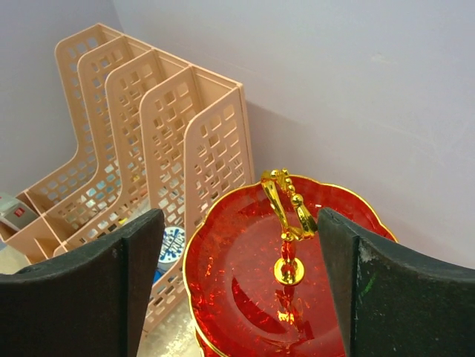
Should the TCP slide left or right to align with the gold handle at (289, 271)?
Right
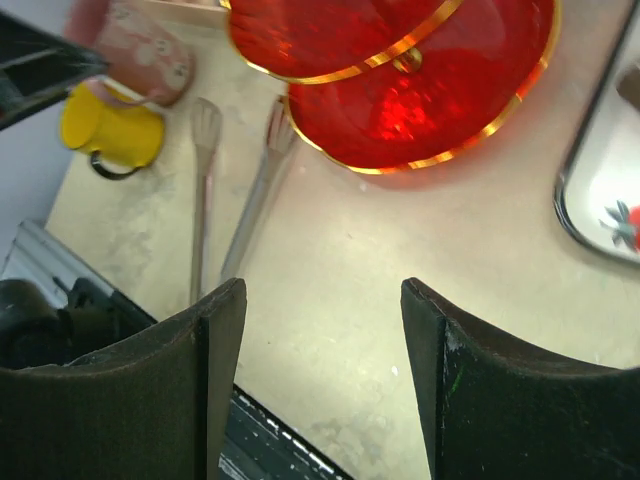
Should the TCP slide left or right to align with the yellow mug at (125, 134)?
Left
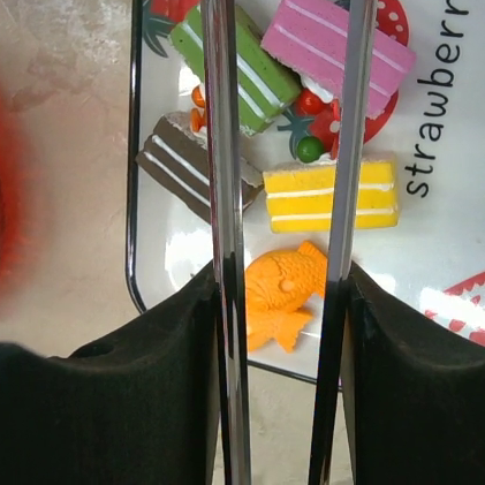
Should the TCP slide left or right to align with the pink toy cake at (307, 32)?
Right
